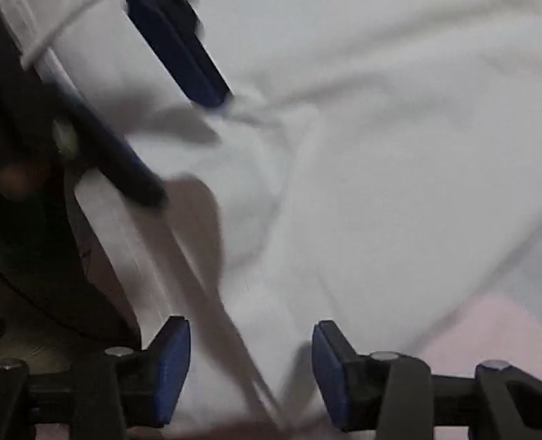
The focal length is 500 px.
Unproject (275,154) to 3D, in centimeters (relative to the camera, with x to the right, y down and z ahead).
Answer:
(0.2, -2.6, 20.2)

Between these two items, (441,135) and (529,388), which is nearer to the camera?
(529,388)

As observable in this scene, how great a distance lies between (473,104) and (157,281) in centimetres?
16.7

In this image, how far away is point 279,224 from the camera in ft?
0.625

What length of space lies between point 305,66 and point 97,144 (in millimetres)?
103

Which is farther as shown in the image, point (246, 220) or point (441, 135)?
point (441, 135)

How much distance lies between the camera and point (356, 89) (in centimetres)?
22.1

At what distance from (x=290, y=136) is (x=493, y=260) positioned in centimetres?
9.9

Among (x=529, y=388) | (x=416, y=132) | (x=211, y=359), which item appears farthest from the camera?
(x=416, y=132)

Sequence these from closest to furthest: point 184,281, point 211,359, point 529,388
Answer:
point 529,388
point 211,359
point 184,281

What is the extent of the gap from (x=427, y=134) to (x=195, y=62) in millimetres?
105

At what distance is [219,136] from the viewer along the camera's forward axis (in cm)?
20.4

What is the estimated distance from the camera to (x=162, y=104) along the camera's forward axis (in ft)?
0.685

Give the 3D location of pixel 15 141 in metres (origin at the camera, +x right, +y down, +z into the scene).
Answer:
(-0.077, -0.024, 0.138)

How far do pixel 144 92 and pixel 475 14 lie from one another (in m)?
0.191

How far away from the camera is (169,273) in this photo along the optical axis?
18.6 centimetres

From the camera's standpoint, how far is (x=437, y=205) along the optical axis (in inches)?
8.00

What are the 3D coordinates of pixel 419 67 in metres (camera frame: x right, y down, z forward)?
(0.073, -0.074, 0.233)

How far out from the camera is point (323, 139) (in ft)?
0.682

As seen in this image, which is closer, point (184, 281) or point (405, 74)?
point (184, 281)

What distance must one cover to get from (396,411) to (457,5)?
258 mm

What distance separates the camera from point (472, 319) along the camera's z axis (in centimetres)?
18.5

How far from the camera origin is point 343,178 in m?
0.201
